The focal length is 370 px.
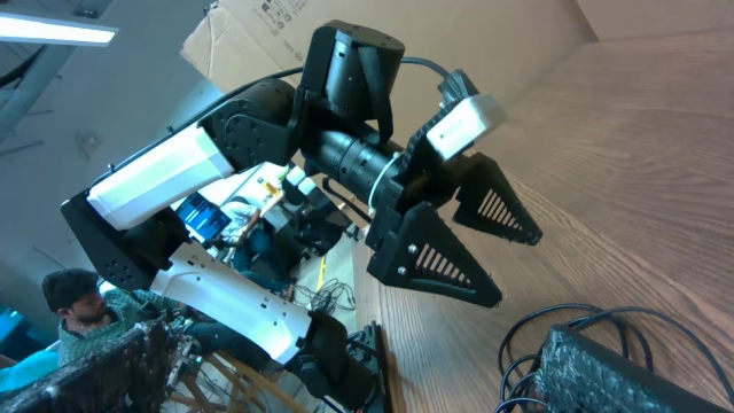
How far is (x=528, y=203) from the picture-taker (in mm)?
620

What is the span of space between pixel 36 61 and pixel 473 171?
434.8cm

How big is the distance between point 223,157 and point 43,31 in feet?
10.609

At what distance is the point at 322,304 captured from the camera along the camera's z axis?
281.0cm

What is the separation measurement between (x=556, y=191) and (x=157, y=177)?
0.558 m

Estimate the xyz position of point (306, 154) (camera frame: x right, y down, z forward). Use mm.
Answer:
(-49, -43, 319)

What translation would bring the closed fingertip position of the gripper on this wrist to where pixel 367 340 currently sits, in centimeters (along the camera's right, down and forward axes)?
(0.6, 19.7, 54.3)

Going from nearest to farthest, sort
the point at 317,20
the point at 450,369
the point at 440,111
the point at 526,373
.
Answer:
the point at 440,111, the point at 526,373, the point at 450,369, the point at 317,20

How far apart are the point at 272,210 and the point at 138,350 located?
3.769 meters

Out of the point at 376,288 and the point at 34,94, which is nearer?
the point at 376,288

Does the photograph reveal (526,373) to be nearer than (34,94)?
Yes

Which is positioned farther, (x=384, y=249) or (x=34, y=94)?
(x=34, y=94)

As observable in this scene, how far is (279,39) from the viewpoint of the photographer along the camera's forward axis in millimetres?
905

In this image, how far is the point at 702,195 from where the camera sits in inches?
16.24

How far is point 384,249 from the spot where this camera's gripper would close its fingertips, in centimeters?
15.5

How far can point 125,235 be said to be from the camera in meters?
0.413

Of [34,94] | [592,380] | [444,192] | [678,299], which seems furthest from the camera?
[34,94]

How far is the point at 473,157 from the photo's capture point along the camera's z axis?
31.3cm

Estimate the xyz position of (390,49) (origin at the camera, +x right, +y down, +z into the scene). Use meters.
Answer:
(0.020, -0.116, 0.279)

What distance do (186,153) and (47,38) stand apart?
3.265m

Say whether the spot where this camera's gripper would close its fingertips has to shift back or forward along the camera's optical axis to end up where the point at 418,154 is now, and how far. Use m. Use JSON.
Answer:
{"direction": "forward", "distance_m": 0.173}

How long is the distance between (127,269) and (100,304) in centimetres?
198.2

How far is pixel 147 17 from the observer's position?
3432 millimetres

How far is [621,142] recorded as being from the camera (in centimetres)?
56.4

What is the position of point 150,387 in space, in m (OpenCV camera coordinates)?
(-0.050, 0.042, 0.086)

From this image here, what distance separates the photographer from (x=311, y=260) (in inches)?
145.11

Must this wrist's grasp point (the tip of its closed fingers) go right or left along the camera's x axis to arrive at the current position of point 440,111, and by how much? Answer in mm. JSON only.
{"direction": "right", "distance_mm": 51}
